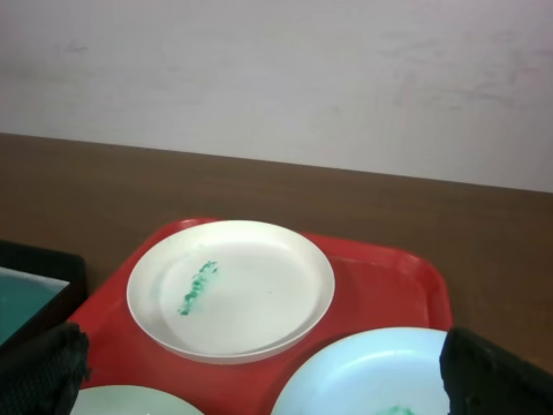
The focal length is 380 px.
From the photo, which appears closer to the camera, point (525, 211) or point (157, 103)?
point (525, 211)

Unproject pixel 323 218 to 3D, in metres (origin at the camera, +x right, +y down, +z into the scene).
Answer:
(0.060, 0.014, 0.489)

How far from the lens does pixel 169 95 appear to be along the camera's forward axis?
25.31 inches

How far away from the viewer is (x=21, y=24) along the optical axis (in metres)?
0.64

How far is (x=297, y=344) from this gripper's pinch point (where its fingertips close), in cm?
22.7

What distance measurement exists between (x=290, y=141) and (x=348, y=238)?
24.2 cm

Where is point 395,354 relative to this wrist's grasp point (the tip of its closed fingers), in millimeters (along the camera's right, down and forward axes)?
(95, 78, 193)

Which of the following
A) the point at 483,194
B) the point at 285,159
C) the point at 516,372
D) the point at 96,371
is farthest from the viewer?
the point at 285,159

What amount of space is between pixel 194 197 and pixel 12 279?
242 millimetres

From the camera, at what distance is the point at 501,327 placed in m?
0.33

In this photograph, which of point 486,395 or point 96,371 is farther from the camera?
point 96,371

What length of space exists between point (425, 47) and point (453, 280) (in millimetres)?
329

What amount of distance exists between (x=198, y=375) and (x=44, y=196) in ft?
1.28

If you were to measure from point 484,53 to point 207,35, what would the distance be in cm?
40.1

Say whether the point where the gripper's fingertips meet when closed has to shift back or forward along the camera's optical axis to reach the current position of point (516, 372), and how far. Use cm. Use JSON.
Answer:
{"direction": "back", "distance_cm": 2.4}

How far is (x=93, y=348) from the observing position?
29.3cm

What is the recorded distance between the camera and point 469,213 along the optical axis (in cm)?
51.4

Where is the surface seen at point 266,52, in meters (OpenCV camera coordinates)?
(-0.015, -0.240, 0.576)

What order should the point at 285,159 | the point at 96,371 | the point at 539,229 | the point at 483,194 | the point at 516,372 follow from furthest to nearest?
the point at 285,159 → the point at 483,194 → the point at 539,229 → the point at 96,371 → the point at 516,372

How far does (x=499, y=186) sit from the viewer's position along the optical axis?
0.59 m

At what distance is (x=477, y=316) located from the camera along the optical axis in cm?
34.4

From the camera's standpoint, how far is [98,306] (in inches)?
12.69

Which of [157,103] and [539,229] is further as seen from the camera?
[157,103]

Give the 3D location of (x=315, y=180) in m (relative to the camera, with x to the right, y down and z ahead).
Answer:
(0.060, -0.043, 0.593)

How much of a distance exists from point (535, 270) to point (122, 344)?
41.9 cm

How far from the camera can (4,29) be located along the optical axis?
0.66m

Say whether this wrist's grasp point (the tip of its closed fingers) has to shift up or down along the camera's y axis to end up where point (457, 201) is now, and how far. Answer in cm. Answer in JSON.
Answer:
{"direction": "up", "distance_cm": 4.4}
